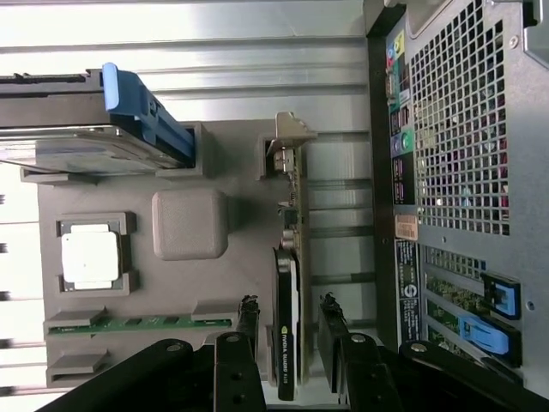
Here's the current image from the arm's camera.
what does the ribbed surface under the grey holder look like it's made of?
It looks like bare metal, probably aluminium.
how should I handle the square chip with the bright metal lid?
Hold it by its edges and avoid touching the contacts underneath.
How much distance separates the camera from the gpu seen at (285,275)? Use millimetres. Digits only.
202
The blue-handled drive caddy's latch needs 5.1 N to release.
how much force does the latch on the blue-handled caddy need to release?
It needs 5.1 N to release.
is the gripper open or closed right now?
It's open, with its two fingers spread apart.
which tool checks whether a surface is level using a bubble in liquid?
A spirit level
